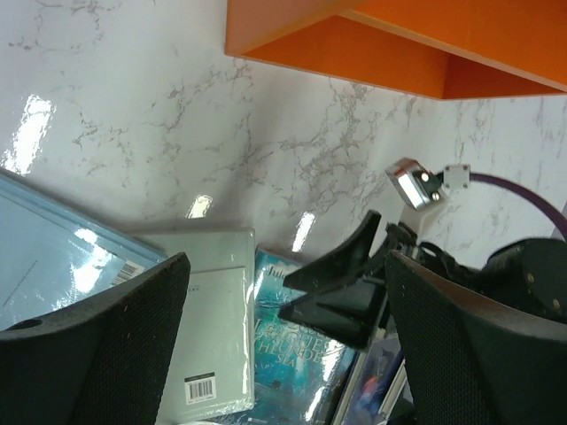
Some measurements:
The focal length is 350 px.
Sliding the light blue book near 62,257 toward the dark blue book near 302,367? Push it left or right, as the camera sees it?
A: right
B: left

A

Which side of the dark blue book near 302,367 is the midpoint between the dark blue book near 302,367 and the light blue book near 62,257, left or right?
A: right
B: left

B

